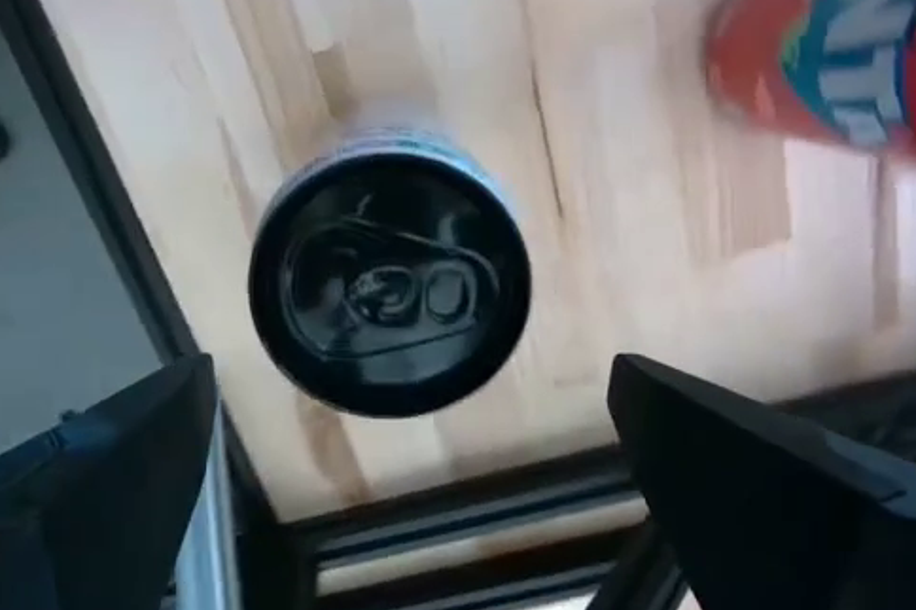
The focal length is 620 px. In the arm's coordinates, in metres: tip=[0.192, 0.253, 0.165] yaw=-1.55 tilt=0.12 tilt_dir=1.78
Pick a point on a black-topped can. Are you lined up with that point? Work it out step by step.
Black-topped can: pixel (388, 281)
Spot straight below the gripper: (432, 352)
Gap right in the picture ≈ -0.009 m
Gap up in the picture ≈ 0.014 m
Picture right, in the arm's axes = (cos(yaw), sin(yaw)) = (cos(-1.55), sin(-1.55)) = (0.021, -1.000)
Picture up, in the arm's axes = (-sin(yaw), cos(yaw)) = (1.000, 0.021)
Move = gap right · picture right + gap up · picture up = -0.009 · (0.021, -1.000) + 0.014 · (1.000, 0.021) = (0.014, 0.009) m
Target = tip + move = (0.192, 0.253) + (0.014, 0.009) = (0.206, 0.262) m
Distance to move = √(0.014² + 0.009²) = 0.017 m
Lined up (within 0.02 m)? 0.017 < 0.02, so yes
